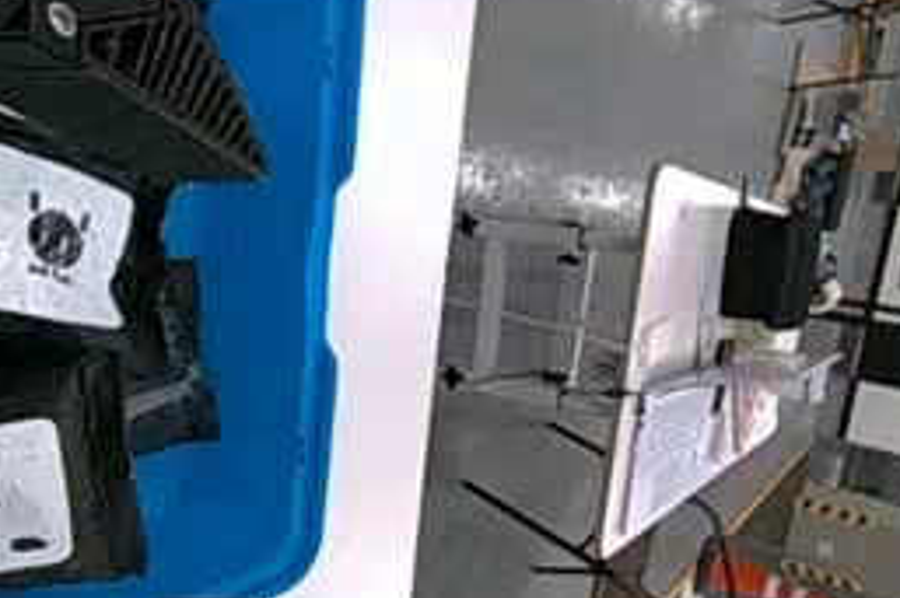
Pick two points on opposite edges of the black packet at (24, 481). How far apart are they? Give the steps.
Actual size ≈ 7.7 cm
Edges: (24, 368), (24, 585)
Apparent size = 585 - 368 = 217 px
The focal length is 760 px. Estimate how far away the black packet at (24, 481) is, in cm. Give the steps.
Distance from the camera = focal length × actual size / apparent size = 760 × 7.7 / 217 = 27.0 cm
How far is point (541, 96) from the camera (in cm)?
212.8
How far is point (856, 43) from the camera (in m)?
5.31
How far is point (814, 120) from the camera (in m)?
4.67
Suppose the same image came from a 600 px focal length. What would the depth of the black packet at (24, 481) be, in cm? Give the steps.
Distance from the camera = focal length × actual size / apparent size = 600 × 7.7 / 217 = 21.3 cm
